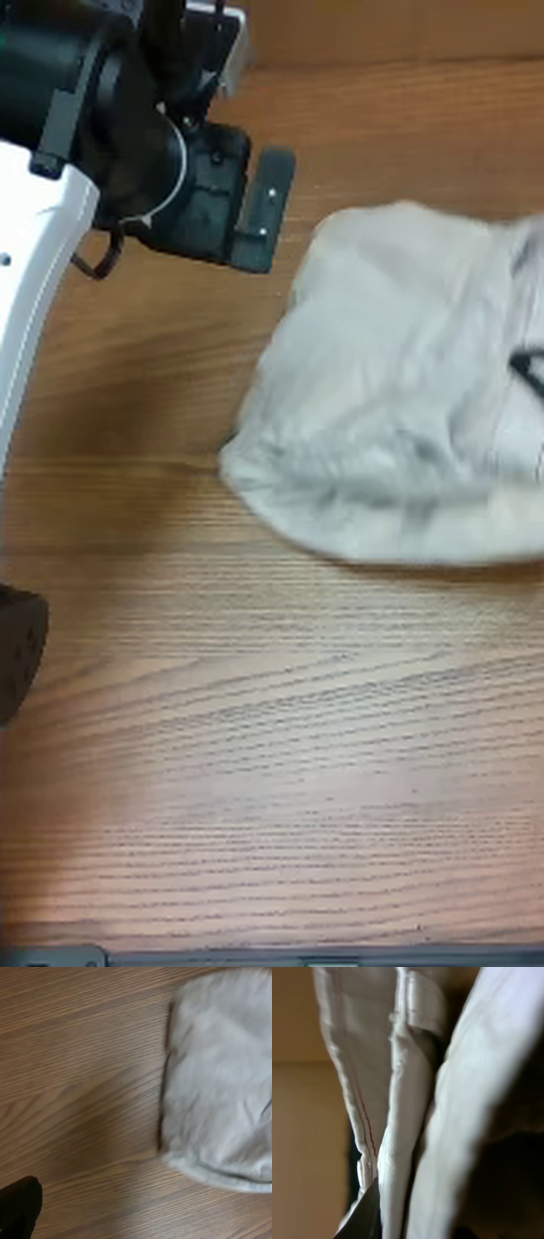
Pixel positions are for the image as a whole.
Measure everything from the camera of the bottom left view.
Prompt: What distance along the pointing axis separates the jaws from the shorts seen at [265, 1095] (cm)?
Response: 26.5 cm more.

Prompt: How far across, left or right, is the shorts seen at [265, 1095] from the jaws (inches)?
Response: Estimate: 6.2 in to the right.

